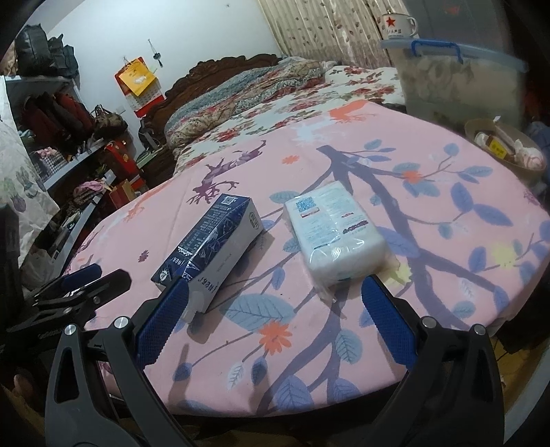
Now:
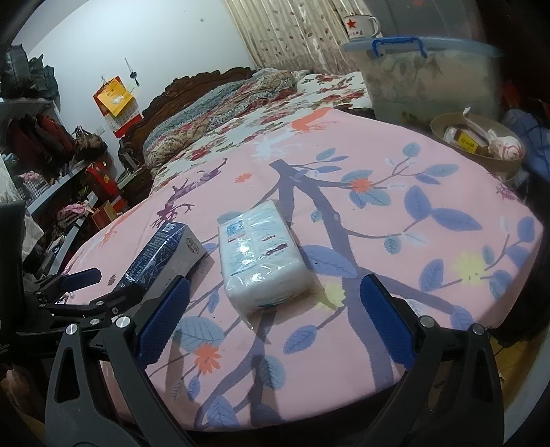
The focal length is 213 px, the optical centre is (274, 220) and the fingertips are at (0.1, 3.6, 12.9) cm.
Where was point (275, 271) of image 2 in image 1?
[359, 245]
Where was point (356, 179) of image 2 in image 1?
[407, 171]
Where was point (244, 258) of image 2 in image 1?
[325, 232]
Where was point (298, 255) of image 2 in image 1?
[377, 232]
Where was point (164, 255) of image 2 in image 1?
[227, 228]
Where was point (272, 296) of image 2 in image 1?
[352, 270]
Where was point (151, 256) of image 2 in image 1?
[211, 229]
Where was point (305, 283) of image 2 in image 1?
[382, 258]
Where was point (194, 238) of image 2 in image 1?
[256, 213]
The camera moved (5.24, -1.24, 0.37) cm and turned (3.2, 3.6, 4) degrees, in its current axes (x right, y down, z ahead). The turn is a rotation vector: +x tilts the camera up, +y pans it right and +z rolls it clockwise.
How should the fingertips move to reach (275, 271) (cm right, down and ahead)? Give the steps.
In image 1: (359, 245)
Lens distortion: too large to triangulate
Depth by eye ≈ 13.9 cm
Right of the camera = (x − centre x) × depth / focal length = (275 − 274) × 13.9 / 213 = 0.1 cm
Down from the camera = (y − centre y) × depth / focal length = (271 − 220) × 13.9 / 213 = 3.3 cm
Offset = (right, down, depth) − fingertips = (0.1, 3.3, 13.9) − (0.1, 3.6, 12.9) = (0.0, -0.3, 1.0) cm
Would the fingertips close on that exact spot? maybe
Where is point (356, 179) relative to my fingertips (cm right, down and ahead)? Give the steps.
In image 1: (407, 171)
Lens distortion: too large to triangulate
Depth by eye ≈ 23.6 cm
Right of the camera ≈ 9.8 cm
Down from the camera ≈ -4.9 cm
Offset = (right, down, depth) − fingertips = (9.8, -4.9, 23.6) − (0.1, 3.6, 12.9) = (9.7, -8.5, 10.7) cm
Would the fingertips close on that exact spot? no
